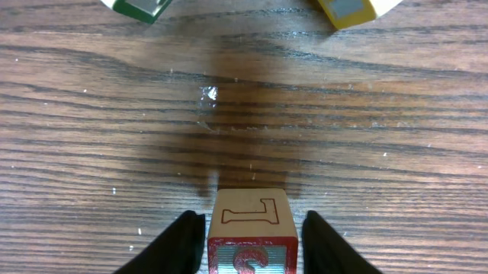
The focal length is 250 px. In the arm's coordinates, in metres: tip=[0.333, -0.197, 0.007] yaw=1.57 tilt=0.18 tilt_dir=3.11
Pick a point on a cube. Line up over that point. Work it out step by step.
Cube: at (253, 238)
Where the gripper would land: (242, 224)
Offset right in the image ≈ 0.004 m
Offset up in the image ≈ 0.008 m, after correcting for the viewing angle (in raw pixels, the point is below the landing spot)
Image right, in the arm's axes = (cos(yaw), sin(yaw)) = (cos(1.57), sin(1.57)) = (0.001, 1.000)
Image up, in the arm's axes = (-sin(yaw), cos(yaw)) = (-1.000, 0.001)
Move = offset right * image right + offset up * image up = 0.004 * (0.001, 1.000) + 0.008 * (-1.000, 0.001) = (-0.008, 0.004) m
Goal = tip + move = (0.333, -0.197) + (-0.008, 0.004) = (0.325, -0.193) m
Distance to move = sqrt((-0.008)^2 + 0.004^2) = 0.009 m
Lined up already (within 0.02 m)? 0.009 < 0.02, so yes
